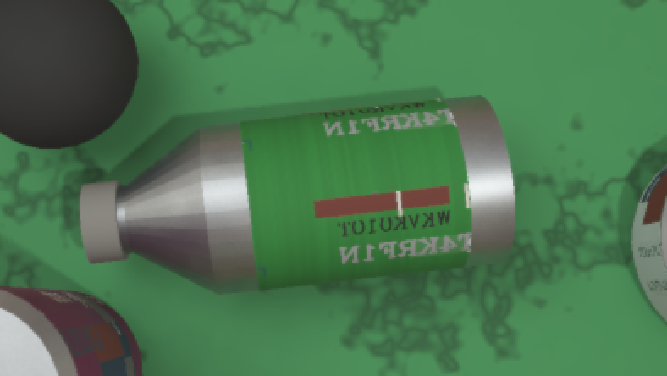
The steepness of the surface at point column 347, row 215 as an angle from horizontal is 20 degrees.
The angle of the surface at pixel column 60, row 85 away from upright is 54 degrees.
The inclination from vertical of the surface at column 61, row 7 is 60 degrees.
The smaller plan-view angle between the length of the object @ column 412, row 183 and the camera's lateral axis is 7 degrees.
